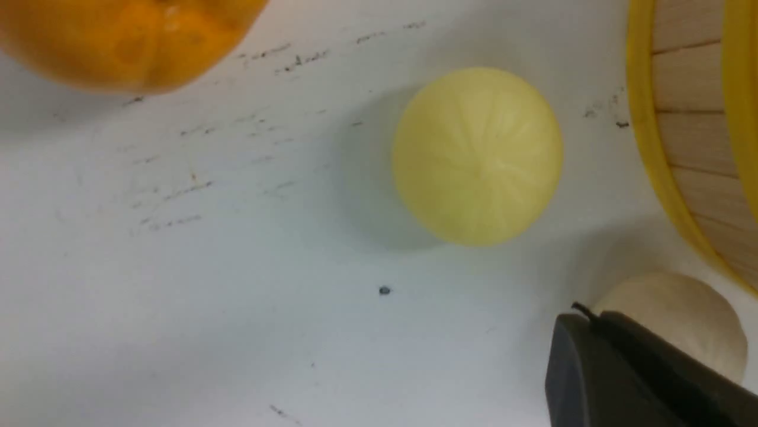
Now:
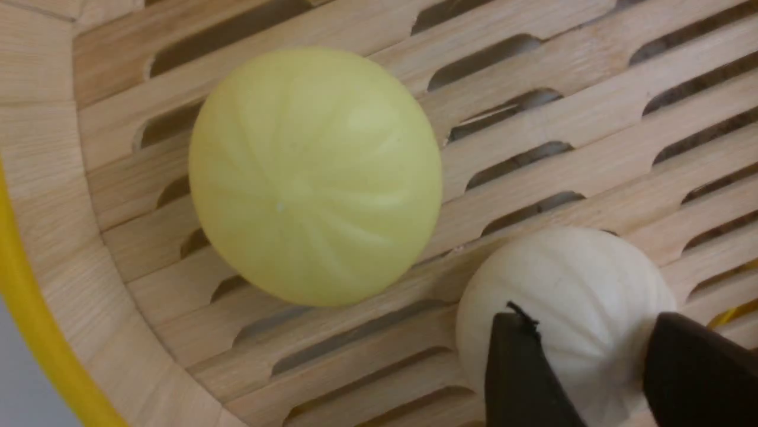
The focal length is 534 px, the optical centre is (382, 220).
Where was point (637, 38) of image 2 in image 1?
out of view
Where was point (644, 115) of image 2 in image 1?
out of view
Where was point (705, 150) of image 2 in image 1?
out of view
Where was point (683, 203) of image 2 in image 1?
out of view
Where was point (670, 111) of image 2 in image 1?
out of view
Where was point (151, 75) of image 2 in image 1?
out of view
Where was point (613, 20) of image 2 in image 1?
out of view
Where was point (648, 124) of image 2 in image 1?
out of view
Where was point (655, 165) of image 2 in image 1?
out of view
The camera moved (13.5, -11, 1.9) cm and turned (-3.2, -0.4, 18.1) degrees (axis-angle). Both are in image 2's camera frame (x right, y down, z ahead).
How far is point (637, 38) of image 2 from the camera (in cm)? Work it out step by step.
Match in image 1: out of view, so can't triangulate
Estimated depth ≈ 13.3 cm
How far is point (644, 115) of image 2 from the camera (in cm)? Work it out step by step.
Match in image 1: out of view, so can't triangulate
Estimated depth ≈ 13.8 cm
